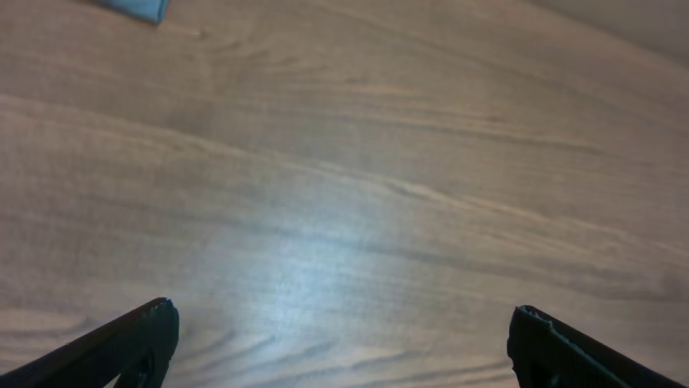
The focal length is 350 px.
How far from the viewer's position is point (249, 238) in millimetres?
303

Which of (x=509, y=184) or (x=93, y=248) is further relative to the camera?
(x=509, y=184)

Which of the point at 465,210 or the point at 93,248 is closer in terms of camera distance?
the point at 93,248

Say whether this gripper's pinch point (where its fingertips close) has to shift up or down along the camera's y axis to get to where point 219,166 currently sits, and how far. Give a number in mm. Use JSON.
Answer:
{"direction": "up", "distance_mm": 59}

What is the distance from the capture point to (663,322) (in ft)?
1.350

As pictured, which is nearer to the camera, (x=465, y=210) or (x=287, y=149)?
(x=287, y=149)

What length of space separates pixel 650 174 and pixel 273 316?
563 millimetres

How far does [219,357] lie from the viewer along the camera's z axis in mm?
266

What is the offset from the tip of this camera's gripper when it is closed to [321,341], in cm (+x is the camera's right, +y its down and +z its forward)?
(-1.9, 8.9, 19.7)

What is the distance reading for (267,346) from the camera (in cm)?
27.9

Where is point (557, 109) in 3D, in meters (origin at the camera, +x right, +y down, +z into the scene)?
(0.299, -0.121, 0.491)

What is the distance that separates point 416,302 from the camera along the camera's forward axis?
0.329 metres

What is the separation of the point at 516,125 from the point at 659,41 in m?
0.421

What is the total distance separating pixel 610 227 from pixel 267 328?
0.436m

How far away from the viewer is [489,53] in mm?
490

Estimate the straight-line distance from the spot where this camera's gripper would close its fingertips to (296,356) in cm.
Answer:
21.4

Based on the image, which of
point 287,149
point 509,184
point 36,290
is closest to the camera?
point 36,290

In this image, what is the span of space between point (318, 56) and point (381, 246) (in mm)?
224

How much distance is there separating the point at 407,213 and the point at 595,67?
45.4 centimetres

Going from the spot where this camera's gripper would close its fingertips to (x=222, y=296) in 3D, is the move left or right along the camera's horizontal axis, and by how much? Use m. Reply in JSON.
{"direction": "left", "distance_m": 0.099}

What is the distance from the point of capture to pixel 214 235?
0.296 m

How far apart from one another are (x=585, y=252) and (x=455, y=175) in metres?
0.186

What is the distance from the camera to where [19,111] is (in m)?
0.284

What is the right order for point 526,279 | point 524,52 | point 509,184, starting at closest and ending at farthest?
point 526,279 < point 509,184 < point 524,52

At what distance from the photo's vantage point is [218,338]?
270mm

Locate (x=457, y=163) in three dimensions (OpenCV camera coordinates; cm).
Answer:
(12.8, -3.6, 40.2)

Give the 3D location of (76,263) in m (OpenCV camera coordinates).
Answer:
(-0.202, 0.051, 0.259)
